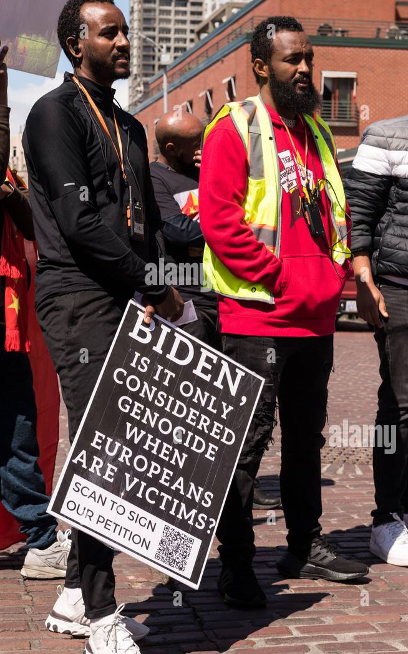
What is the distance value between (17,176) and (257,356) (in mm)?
1545

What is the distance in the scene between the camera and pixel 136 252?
3693mm

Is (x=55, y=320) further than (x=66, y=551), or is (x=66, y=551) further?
(x=66, y=551)

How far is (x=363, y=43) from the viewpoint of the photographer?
154ft

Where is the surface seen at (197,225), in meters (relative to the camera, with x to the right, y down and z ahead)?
(-0.03, -0.53, 5.31)

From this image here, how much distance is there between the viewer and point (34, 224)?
11.9ft

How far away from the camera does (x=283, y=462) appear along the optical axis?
15.3ft

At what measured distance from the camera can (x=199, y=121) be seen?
18.1ft

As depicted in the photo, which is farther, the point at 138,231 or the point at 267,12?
the point at 267,12

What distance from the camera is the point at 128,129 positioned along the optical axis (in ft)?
12.3

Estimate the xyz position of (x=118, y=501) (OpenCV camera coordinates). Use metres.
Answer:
(-0.29, 0.60, 3.53)

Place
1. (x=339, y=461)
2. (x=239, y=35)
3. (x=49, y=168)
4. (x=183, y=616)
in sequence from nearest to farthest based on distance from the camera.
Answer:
(x=49, y=168) → (x=183, y=616) → (x=339, y=461) → (x=239, y=35)

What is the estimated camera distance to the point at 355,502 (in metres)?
6.15

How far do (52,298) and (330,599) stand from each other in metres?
1.80

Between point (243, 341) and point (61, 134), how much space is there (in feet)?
4.13

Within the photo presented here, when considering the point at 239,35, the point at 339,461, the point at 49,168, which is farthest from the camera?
the point at 239,35

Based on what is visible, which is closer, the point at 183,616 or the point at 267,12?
the point at 183,616

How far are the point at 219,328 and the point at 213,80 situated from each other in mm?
52904

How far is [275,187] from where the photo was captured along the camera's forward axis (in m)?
4.20

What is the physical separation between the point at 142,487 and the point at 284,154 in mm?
1564

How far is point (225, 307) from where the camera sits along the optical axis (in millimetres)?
4292

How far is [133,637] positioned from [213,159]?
1.90 metres

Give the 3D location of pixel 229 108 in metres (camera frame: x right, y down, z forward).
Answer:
(0.11, -0.92, 4.29)
